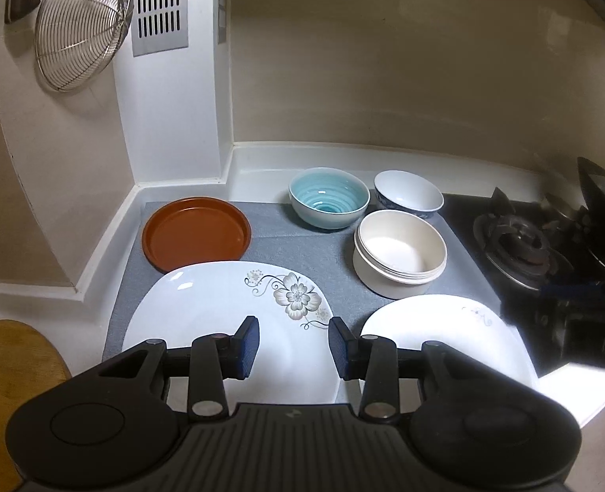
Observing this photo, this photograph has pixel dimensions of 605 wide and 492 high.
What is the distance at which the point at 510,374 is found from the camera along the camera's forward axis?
26.8 cm

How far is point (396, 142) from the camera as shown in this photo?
59.8 centimetres

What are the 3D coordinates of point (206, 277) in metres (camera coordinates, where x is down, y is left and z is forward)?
(0.036, 0.111, 0.328)

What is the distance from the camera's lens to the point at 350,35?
0.440 meters

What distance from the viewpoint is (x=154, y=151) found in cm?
40.2

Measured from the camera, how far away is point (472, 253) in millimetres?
443

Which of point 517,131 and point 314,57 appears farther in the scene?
point 517,131

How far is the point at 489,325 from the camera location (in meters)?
0.302

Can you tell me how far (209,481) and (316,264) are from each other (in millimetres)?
362

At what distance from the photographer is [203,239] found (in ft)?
1.323

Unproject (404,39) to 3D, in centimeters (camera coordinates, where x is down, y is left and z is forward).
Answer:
(-40.2, -19.8, 44.7)

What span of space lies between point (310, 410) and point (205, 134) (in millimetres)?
422

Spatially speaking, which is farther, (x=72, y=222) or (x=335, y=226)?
(x=335, y=226)

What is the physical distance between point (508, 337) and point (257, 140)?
551 millimetres

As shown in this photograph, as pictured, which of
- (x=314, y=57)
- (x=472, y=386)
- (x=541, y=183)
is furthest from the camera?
(x=541, y=183)

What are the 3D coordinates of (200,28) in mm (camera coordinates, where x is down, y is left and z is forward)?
(-288, 133, 295)

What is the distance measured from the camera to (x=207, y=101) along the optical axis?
1.208ft

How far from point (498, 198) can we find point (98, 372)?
65.4cm

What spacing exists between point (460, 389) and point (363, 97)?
0.577 metres

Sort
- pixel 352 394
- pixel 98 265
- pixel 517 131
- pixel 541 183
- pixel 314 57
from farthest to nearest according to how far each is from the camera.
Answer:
pixel 541 183
pixel 517 131
pixel 314 57
pixel 98 265
pixel 352 394

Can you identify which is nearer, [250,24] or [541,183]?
[250,24]

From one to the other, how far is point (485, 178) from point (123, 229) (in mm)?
801

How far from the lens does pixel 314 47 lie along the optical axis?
1.484ft
